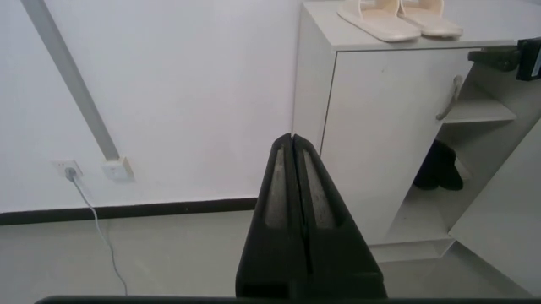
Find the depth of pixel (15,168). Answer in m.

0.766 m

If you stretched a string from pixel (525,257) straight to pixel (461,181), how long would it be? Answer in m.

0.225 m

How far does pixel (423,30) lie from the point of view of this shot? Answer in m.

0.384 m

